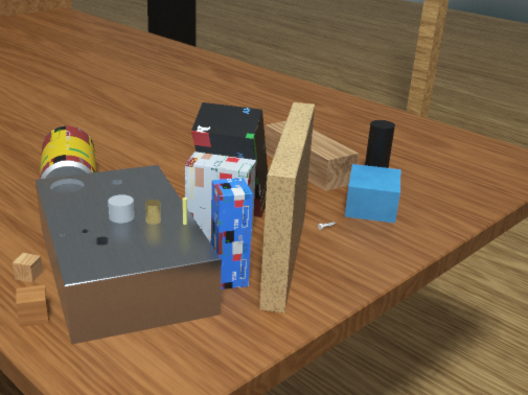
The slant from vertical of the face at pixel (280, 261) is 0°.
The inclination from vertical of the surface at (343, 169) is 0°.
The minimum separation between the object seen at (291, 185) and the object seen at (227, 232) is 1.7 centimeters.
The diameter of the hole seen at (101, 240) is 1.6 centimeters.
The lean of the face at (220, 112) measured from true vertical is 63°.
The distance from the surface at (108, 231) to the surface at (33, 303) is 9.5 centimeters.
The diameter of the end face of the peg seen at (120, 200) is 2.4 centimeters.
